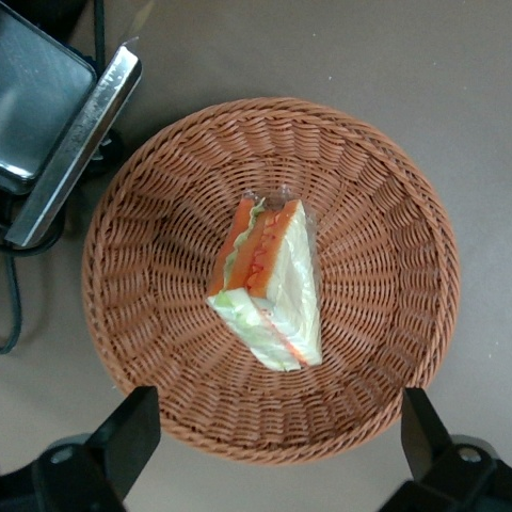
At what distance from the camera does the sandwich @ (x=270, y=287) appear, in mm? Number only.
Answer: 239
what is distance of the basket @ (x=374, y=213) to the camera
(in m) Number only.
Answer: 0.350
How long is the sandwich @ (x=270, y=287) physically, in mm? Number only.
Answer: 141
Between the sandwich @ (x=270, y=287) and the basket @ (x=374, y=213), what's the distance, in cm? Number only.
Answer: 14.6
